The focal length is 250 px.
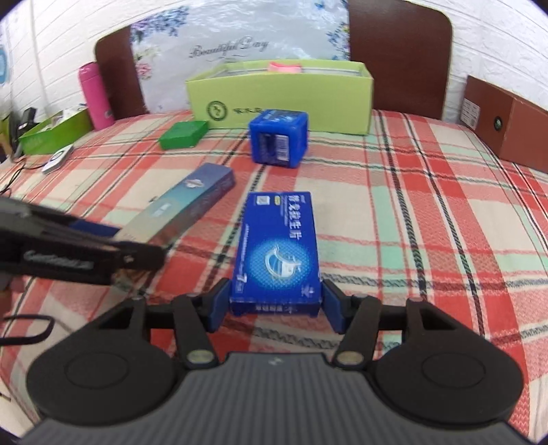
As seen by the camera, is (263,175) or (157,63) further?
(157,63)

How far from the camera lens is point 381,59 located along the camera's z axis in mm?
375

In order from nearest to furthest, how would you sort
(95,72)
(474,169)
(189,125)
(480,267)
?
(480,267) → (474,169) → (189,125) → (95,72)

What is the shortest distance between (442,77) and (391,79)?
111 millimetres

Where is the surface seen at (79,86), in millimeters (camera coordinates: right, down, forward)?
(-615, -427, 532)

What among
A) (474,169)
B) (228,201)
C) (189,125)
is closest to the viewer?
(228,201)

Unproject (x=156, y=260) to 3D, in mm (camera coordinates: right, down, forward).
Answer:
(-78, 25, 153)

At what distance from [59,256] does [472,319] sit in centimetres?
24.5

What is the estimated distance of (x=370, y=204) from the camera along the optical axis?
23.3 centimetres

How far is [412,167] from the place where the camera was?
0.908ft

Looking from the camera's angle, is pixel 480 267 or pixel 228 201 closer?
pixel 480 267

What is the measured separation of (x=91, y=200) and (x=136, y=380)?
31.8 centimetres

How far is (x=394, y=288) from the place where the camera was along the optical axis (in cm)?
16.3

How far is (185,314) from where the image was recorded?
0.258 feet

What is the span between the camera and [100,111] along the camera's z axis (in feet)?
1.654

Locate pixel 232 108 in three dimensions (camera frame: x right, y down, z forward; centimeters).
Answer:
(-6.4, -17.1, 35.3)

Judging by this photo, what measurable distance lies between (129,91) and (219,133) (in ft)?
1.240

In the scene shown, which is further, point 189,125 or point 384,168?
point 189,125

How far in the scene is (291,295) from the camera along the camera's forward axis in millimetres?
130

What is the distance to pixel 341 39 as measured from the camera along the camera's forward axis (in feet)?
1.207

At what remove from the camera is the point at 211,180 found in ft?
0.774

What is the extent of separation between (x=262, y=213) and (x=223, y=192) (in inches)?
3.30

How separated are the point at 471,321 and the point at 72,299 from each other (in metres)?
0.315
